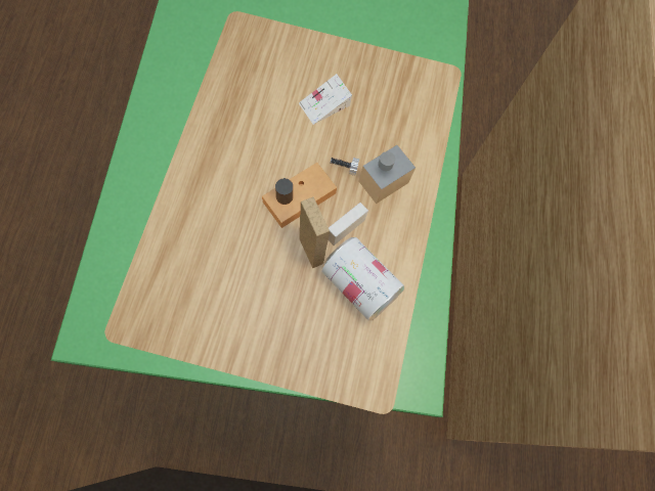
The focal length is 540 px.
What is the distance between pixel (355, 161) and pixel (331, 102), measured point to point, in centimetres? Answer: 12.2 cm
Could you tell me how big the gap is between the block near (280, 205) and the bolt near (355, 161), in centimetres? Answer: 2.0 cm
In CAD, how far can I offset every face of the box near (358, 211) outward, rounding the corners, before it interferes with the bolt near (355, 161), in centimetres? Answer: 6.1 cm
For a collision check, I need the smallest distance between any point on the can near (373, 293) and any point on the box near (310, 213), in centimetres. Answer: 0.8 cm
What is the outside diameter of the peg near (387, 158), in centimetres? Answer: 2.5 cm
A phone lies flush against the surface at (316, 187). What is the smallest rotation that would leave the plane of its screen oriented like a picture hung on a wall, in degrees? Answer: 90 deg
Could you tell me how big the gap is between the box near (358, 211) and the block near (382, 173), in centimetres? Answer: 3.4 cm
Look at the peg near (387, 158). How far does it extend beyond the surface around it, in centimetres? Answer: 1.8 cm
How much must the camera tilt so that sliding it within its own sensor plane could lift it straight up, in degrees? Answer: 71 deg
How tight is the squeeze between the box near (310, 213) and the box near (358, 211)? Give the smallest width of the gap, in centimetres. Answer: 2.1 cm
